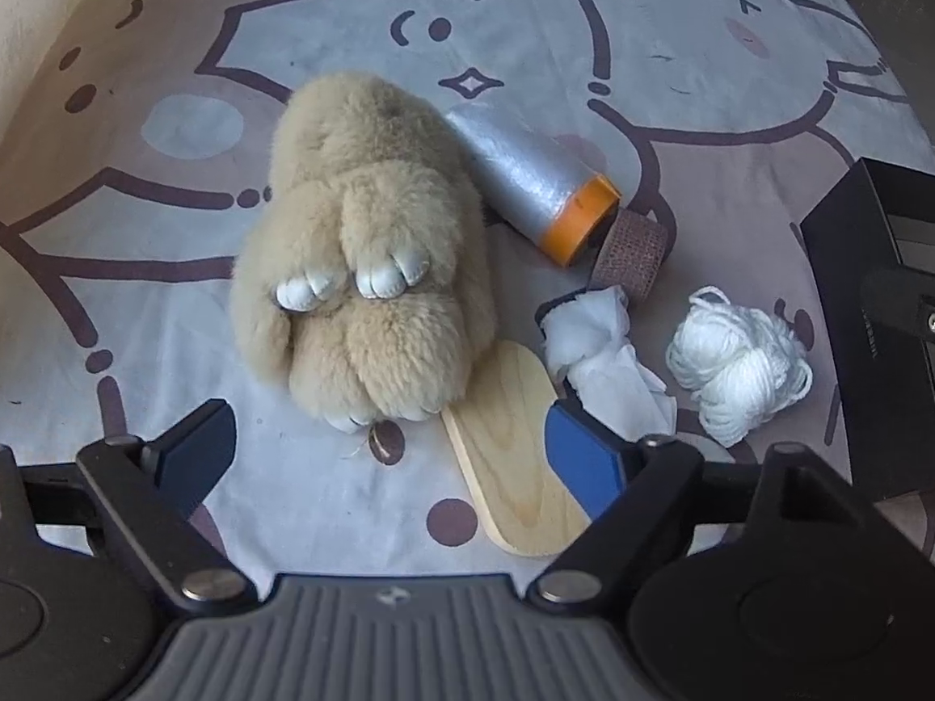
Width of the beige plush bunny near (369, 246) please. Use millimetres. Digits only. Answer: 105
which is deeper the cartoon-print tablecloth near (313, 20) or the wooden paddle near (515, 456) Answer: cartoon-print tablecloth
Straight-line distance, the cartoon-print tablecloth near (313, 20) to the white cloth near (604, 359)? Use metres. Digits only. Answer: 0.28
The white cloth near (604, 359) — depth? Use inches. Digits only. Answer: 9
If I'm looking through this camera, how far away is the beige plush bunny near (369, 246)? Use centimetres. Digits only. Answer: 21
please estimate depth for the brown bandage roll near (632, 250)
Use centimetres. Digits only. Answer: 25
